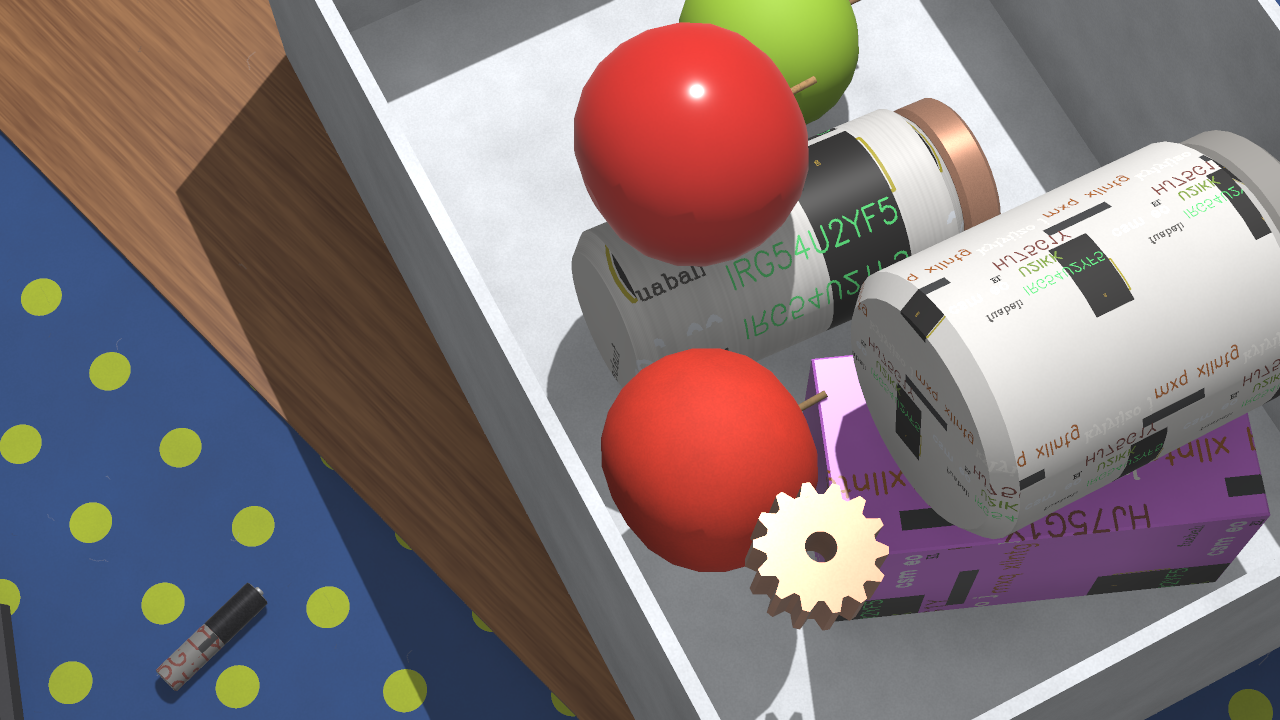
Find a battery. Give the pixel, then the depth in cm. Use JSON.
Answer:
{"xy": [212, 636], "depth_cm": 76.6}

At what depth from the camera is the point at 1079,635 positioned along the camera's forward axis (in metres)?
0.767

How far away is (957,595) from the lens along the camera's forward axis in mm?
753

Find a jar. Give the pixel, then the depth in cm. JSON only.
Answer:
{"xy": [1078, 332], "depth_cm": 62.5}

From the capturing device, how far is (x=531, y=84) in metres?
0.852

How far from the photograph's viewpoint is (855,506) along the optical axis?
670 mm

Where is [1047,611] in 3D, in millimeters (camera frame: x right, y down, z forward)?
(143, 88, 770)

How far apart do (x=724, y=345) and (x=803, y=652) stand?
0.112m

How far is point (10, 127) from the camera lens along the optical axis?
2.790 feet

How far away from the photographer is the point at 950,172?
0.769 meters

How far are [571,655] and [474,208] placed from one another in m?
0.177

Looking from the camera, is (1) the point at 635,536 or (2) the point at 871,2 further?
(2) the point at 871,2

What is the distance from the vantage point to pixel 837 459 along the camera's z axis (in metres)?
0.710

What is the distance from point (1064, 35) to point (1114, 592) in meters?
0.207

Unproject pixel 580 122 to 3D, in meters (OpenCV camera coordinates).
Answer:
(-0.019, -0.076, 0.703)

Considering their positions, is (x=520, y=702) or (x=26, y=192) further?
(x=26, y=192)

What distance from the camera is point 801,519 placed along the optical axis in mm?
667

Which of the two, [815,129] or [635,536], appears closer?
[635,536]

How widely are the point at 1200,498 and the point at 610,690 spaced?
21.2 cm
